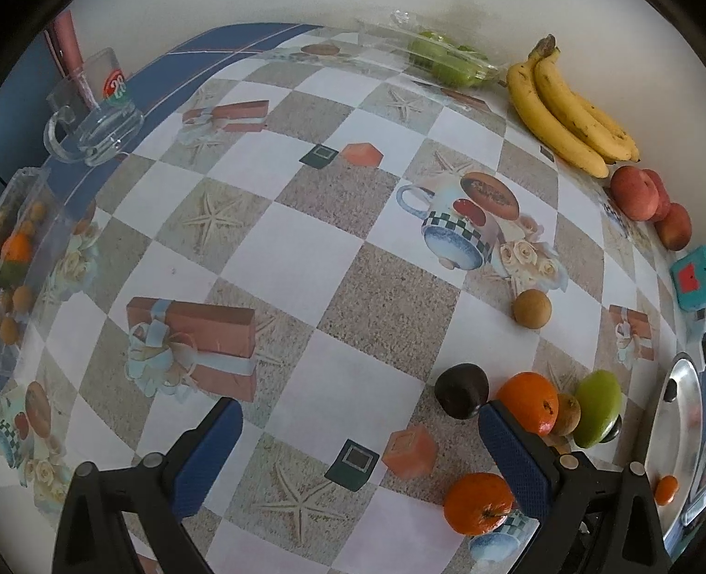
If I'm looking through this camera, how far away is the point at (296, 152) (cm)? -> 19.8 cm
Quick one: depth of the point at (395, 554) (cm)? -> 10.5 cm
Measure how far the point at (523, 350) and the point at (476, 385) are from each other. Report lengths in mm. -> 59 mm
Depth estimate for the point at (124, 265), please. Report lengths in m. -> 0.155 m
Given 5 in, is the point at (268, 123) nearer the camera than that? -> no
